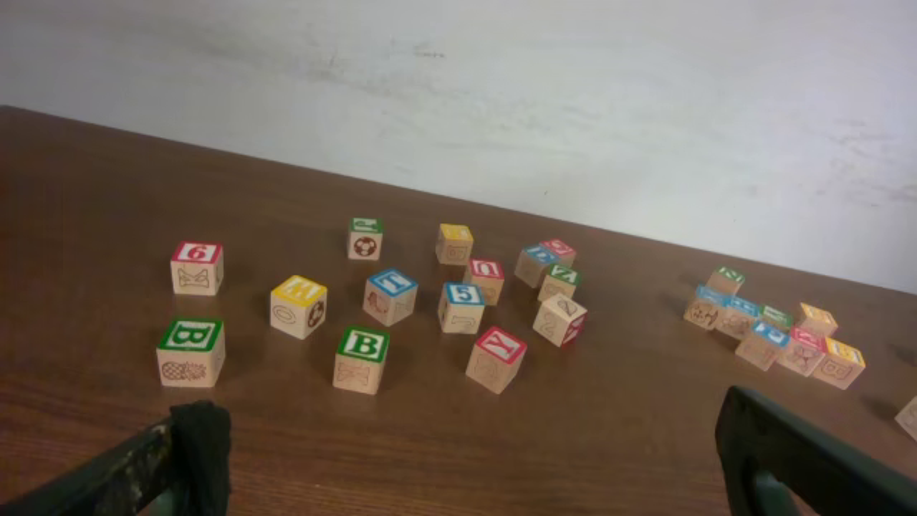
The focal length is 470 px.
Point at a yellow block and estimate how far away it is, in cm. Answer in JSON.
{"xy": [301, 291], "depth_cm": 34.2}
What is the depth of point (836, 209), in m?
0.627
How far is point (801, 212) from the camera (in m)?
0.630
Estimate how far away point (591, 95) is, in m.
0.561
